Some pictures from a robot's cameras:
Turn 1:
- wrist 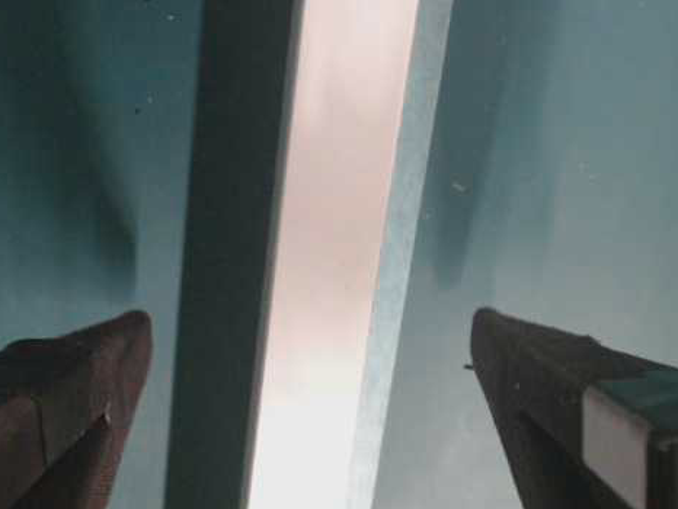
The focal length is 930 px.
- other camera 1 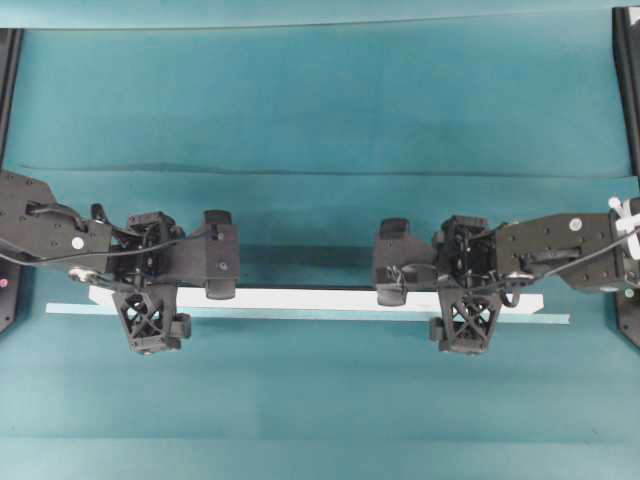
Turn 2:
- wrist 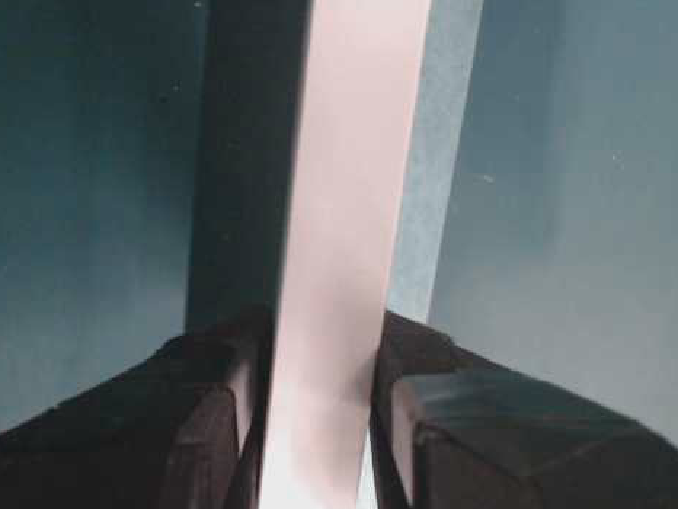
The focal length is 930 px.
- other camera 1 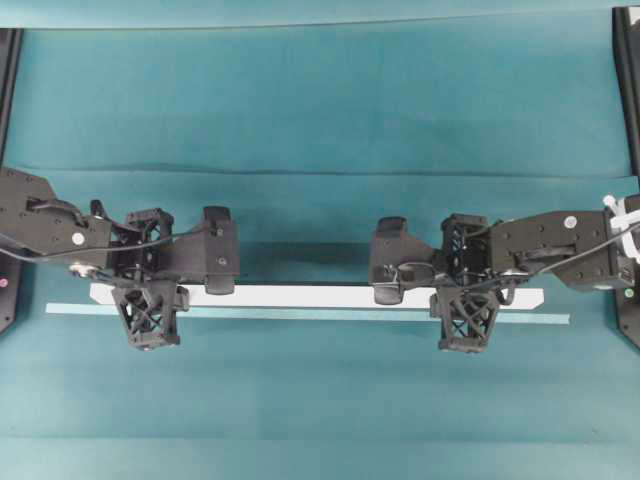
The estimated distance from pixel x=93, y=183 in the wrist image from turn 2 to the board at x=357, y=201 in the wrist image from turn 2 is 7 centimetres.
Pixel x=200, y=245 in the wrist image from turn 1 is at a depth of 18 centimetres.
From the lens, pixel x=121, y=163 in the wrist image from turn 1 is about 17 centimetres away.
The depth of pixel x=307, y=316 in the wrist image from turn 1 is 17 centimetres.
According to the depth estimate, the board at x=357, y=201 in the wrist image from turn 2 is 12 centimetres from the camera.
